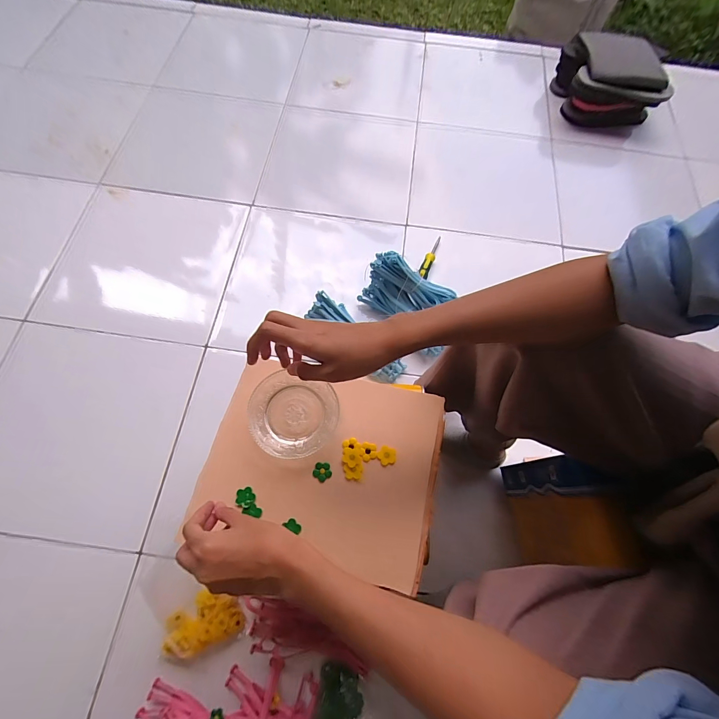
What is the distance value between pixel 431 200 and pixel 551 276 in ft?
3.120

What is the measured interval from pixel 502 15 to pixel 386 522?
2077mm

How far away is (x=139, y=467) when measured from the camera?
26.58 inches

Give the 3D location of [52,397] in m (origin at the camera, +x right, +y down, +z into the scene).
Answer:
(-0.603, 0.075, 0.698)

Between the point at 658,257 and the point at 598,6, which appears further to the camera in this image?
the point at 598,6

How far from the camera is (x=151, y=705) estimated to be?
1.700 feet

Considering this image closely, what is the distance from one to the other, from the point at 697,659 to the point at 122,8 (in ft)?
6.090

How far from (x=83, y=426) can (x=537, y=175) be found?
134.8 cm

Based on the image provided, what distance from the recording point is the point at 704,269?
0.228 metres

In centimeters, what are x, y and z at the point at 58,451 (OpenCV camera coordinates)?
(-56.2, 17.1, 66.3)

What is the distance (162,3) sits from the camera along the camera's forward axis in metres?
1.128

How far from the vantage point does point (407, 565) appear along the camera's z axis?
1.333 ft

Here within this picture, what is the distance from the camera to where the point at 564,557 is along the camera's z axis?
48.4 centimetres

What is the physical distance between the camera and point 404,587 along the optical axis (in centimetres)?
39.8

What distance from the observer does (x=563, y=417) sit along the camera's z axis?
36.0 cm

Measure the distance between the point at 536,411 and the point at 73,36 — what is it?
5.895ft

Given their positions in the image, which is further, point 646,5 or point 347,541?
point 646,5

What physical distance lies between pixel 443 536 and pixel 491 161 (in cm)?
101.7

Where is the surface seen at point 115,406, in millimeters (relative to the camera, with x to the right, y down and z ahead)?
(-485, 94, 706)

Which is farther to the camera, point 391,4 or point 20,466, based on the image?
point 391,4

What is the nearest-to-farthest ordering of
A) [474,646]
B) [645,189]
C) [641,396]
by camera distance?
[474,646] → [641,396] → [645,189]

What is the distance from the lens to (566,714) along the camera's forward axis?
0.184m

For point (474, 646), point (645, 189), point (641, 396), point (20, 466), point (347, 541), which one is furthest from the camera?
point (645, 189)
